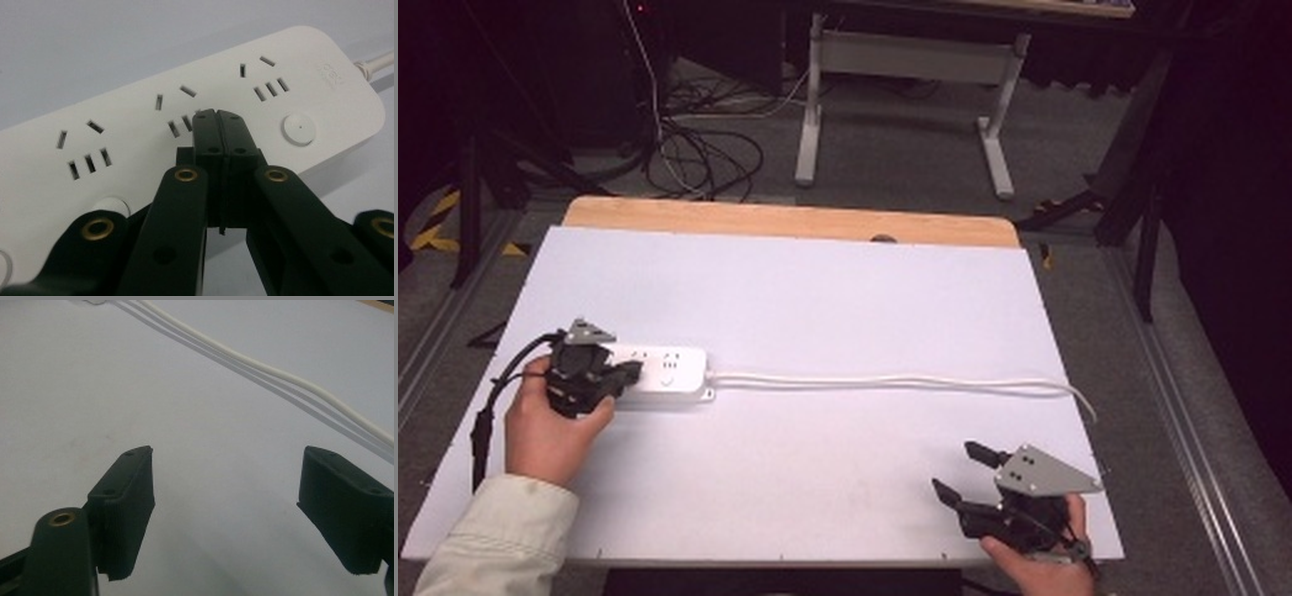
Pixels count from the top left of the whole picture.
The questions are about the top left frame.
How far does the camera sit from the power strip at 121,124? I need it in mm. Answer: Roughly 109 mm.
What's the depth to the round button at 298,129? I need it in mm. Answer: I'd estimate 111 mm.
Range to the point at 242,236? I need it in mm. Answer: I'd say 126 mm.
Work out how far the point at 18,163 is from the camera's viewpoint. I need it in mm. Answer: I'd estimate 100 mm.
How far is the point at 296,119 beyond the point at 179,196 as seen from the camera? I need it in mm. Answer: Around 45 mm, I think.
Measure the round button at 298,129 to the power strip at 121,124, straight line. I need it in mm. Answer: The distance is about 73 mm.
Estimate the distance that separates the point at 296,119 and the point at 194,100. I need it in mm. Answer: About 44 mm.
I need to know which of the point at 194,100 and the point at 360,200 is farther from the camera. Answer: The point at 360,200 is more distant.
